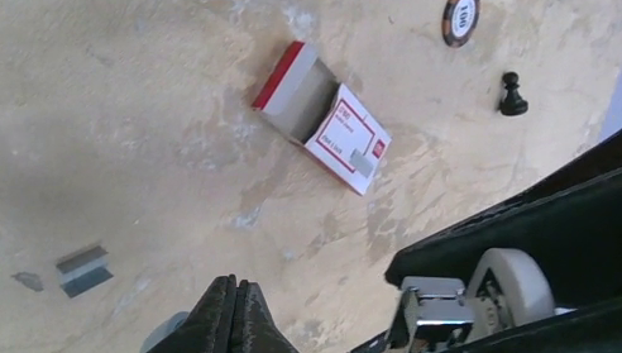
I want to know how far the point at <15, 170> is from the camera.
18.6 centimetres.
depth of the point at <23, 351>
21.0 centimetres.
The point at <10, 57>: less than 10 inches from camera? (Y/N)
Y.
